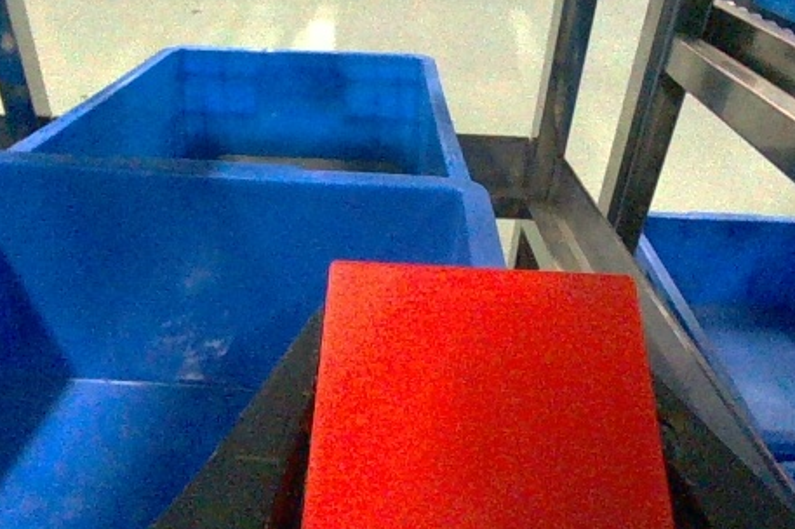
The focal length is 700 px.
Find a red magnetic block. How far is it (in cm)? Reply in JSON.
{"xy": [486, 425], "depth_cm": 6.7}
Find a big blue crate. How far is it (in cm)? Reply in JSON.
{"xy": [53, 329], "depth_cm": 49.2}
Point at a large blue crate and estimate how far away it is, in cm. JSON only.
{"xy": [366, 112], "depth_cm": 88.1}
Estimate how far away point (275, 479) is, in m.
0.06
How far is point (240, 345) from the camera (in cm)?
49.2
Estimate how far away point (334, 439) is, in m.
0.07
